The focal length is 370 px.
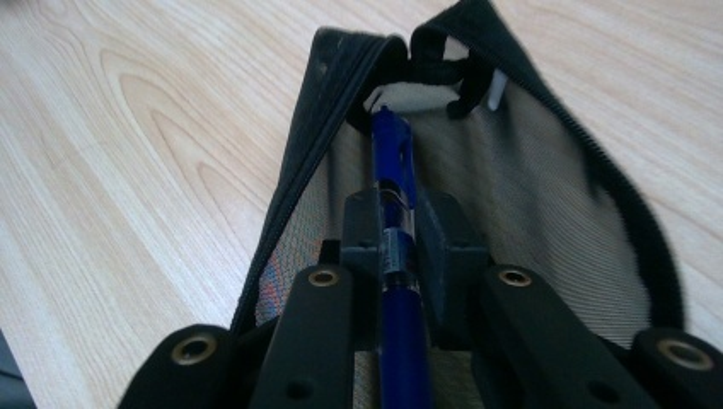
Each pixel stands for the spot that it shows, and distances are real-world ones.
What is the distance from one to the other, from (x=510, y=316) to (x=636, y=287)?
0.09 m

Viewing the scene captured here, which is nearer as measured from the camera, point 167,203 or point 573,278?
point 573,278

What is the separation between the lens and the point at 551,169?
0.522 feet

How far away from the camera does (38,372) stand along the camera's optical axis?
0.17 m

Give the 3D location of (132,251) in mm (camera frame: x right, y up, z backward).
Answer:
(-113, -23, -183)

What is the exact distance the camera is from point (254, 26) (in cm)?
21.6

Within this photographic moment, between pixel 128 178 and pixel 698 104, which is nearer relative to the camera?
pixel 698 104

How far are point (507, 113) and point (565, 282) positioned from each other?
0.263 ft

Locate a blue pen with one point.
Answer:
(394, 196)

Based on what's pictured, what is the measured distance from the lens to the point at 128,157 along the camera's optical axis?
0.20m

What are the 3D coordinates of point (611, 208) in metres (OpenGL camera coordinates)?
(0.097, -0.001, -0.142)

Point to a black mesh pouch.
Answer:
(529,179)

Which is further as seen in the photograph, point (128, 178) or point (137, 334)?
point (128, 178)

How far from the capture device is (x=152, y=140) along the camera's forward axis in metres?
0.20

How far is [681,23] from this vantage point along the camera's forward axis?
17.2cm

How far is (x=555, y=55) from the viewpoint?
6.98 inches

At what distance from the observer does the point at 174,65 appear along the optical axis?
8.55 inches

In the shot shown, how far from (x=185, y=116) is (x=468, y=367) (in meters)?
0.19

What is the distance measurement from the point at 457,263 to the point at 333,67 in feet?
0.20
